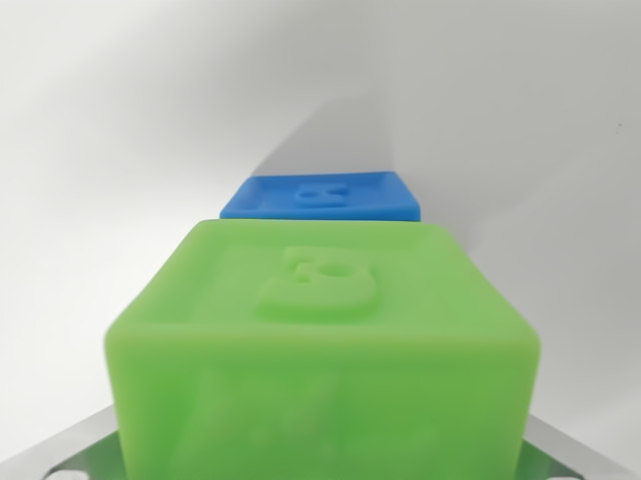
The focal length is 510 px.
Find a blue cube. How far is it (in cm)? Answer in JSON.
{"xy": [373, 195], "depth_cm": 15.3}
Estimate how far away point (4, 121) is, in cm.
17.8
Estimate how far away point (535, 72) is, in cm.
17.3
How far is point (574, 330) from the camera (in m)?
0.20
